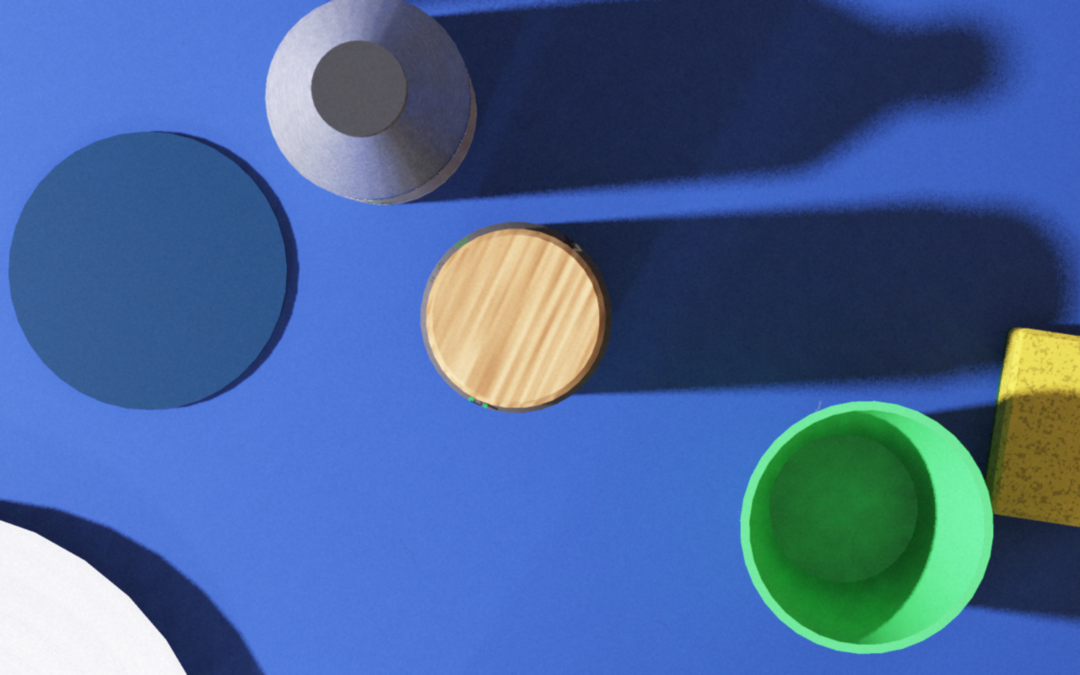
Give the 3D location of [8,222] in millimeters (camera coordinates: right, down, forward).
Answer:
(-196, -43, 1200)

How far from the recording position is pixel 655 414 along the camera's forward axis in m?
1.202

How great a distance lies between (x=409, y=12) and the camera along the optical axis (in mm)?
1070

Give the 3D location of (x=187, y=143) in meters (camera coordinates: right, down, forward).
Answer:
(-0.130, -0.072, 1.196)

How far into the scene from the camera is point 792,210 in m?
1.201

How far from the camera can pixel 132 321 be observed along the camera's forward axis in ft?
3.928

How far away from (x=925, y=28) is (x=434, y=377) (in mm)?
222

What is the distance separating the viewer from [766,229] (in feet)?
3.939

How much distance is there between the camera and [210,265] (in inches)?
47.12

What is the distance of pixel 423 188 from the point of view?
1122mm

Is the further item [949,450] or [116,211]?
[116,211]

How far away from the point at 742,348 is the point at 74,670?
273 mm

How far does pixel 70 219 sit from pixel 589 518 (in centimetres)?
22.1

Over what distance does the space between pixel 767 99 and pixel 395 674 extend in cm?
25.3

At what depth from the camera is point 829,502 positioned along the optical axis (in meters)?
1.199

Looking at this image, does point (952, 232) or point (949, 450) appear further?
point (952, 232)

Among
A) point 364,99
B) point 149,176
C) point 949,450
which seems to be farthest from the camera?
point 149,176
